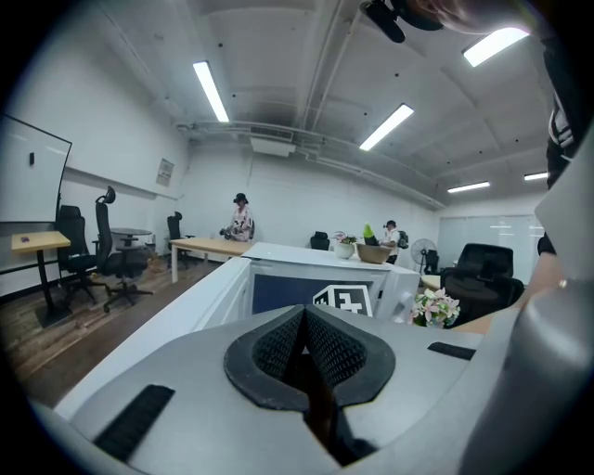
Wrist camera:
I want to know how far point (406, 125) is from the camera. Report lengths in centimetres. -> 213.6
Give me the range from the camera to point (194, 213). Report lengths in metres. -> 3.173
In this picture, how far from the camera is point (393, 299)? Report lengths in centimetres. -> 31.9
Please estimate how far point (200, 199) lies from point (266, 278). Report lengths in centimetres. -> 401.2
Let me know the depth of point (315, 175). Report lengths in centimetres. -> 354.0
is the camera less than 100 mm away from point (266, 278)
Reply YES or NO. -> NO.
